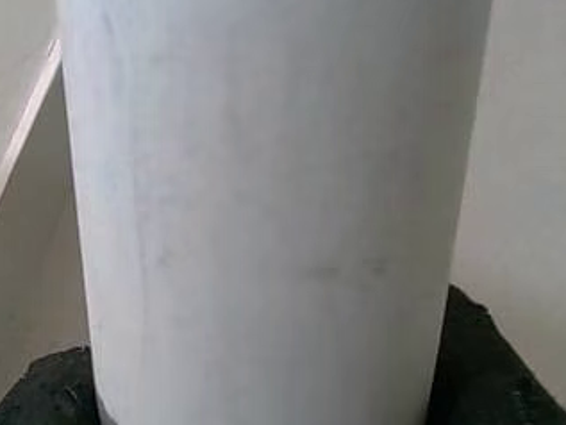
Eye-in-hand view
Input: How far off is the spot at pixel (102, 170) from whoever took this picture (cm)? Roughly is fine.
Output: 6
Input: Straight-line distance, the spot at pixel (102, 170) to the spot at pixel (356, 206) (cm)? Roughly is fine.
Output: 2
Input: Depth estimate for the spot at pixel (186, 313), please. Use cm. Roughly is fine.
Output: 6
